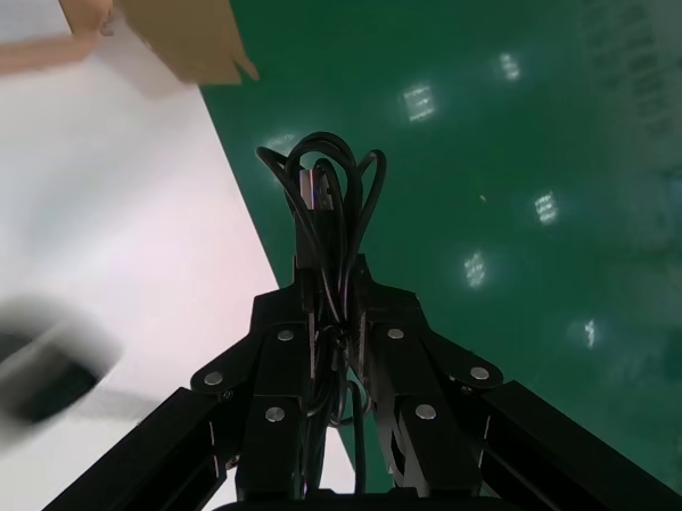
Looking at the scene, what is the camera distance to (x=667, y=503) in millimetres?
75

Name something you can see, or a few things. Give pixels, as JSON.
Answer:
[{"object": "cord", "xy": [323, 233]}]

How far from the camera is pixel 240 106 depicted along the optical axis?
433 millimetres

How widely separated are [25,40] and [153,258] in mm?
167

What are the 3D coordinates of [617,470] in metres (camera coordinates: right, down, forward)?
(0.043, 0.034, 0.081)

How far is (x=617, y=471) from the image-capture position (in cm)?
8.0

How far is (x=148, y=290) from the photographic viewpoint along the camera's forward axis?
35.9 centimetres

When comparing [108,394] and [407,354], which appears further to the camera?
[108,394]

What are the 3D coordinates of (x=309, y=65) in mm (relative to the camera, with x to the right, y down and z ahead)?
(-32, -186, 490)

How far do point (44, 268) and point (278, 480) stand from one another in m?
0.30

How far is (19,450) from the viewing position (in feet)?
0.96

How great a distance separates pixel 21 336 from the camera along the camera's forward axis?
0.30 meters

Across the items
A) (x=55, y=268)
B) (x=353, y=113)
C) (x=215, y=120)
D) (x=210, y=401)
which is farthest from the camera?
(x=353, y=113)

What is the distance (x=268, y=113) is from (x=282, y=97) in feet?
0.08

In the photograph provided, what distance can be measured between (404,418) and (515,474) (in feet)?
0.08

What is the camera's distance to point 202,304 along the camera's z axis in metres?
0.39

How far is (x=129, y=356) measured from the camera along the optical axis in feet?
1.13

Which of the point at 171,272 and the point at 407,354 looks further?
the point at 171,272
